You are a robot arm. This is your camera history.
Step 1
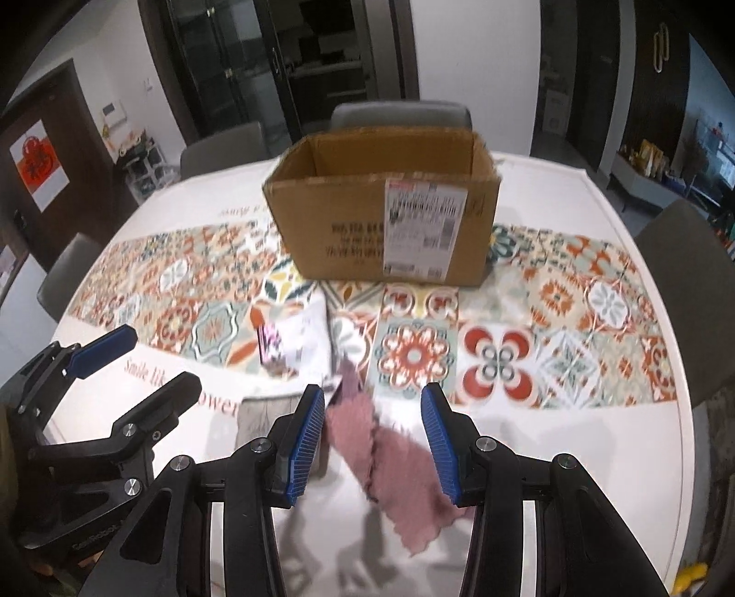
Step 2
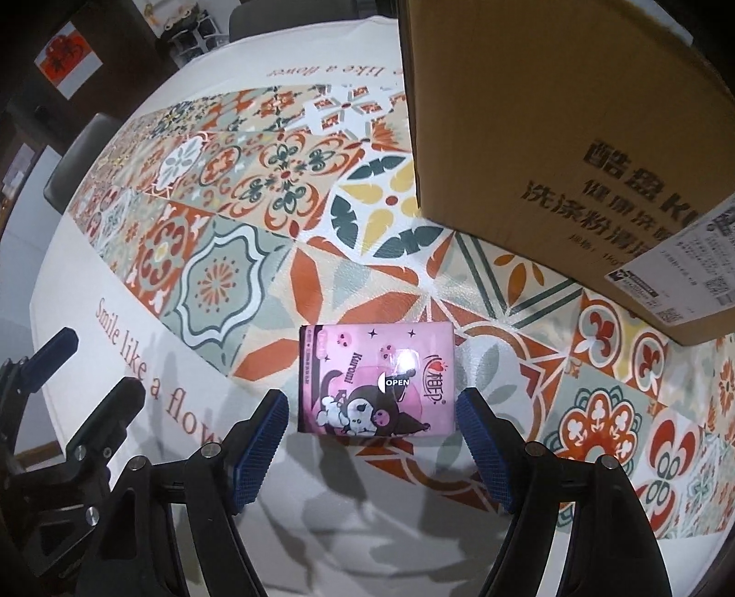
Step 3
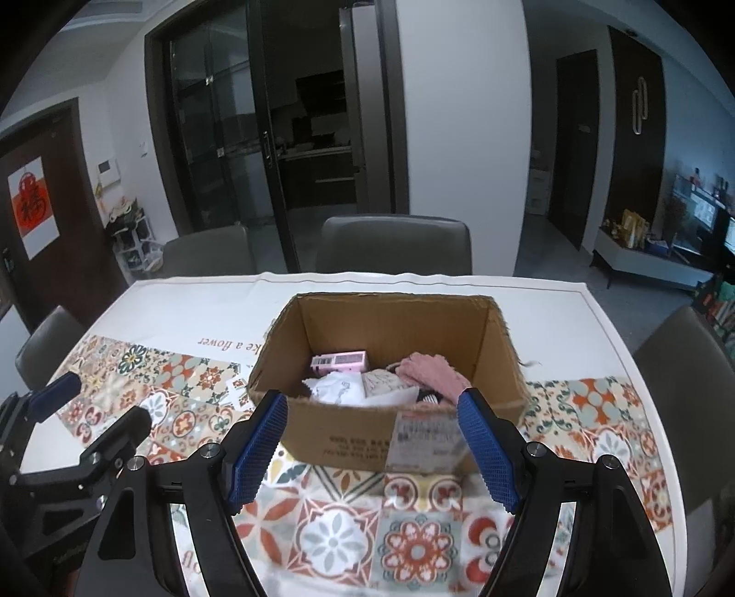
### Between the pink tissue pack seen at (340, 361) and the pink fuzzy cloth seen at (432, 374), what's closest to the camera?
Comparing how far the pink tissue pack seen at (340, 361) and the pink fuzzy cloth seen at (432, 374) are from the camera, the nearer is the pink fuzzy cloth.

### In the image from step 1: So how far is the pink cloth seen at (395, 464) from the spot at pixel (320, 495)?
Straight-line distance, the pink cloth seen at (395, 464) to the spot at pixel (320, 495): 7.9 centimetres.

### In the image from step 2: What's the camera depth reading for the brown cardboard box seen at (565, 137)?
Relative to the camera, the brown cardboard box seen at (565, 137) sits at a depth of 6.4 centimetres.

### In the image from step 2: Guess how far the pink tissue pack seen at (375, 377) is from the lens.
The z-distance from the camera to the pink tissue pack seen at (375, 377) is 11.9 centimetres.

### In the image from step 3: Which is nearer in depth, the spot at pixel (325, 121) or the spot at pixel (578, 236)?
Weighing the spot at pixel (325, 121) against the spot at pixel (578, 236) for camera distance, the nearer is the spot at pixel (578, 236).

